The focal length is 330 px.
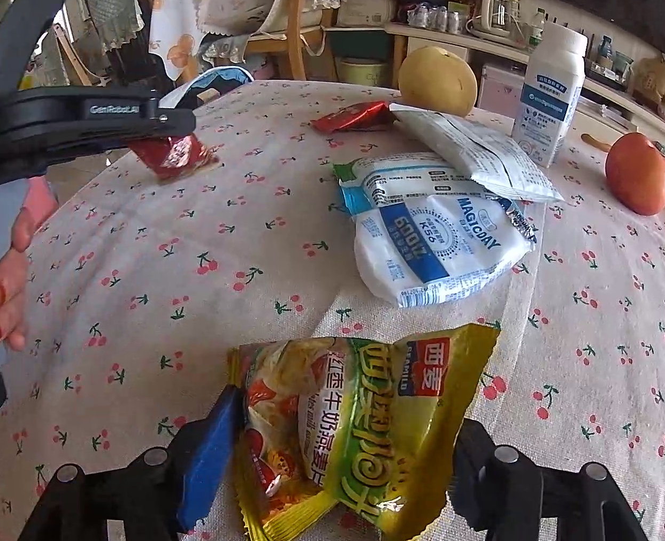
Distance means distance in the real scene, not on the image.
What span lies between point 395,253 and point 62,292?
0.710ft

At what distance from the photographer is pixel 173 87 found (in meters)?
1.181

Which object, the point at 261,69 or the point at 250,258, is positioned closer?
the point at 250,258

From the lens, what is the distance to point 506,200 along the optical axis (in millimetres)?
165

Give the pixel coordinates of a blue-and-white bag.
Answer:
(435, 247)

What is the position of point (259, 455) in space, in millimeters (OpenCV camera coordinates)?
(-22, 54, 84)

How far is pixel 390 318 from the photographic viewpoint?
14.7 cm

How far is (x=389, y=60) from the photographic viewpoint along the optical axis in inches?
49.00

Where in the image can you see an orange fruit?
(639, 172)

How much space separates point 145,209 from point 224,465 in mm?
207

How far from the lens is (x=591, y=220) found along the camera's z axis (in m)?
0.197

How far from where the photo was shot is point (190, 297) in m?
0.161

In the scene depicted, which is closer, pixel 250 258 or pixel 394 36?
pixel 250 258

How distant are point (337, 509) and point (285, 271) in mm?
115

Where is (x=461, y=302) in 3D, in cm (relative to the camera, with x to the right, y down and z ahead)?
(6.3, 1.5, 15.2)

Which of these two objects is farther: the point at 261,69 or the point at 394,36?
the point at 261,69

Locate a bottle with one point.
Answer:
(550, 92)

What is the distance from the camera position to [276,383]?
98mm

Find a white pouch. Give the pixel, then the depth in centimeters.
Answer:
(473, 151), 18.7 centimeters

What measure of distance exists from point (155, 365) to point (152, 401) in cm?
1.8

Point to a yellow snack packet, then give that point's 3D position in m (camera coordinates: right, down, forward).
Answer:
(360,424), at (0.008, 0.045, 0.089)

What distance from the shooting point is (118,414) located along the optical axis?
0.117 metres
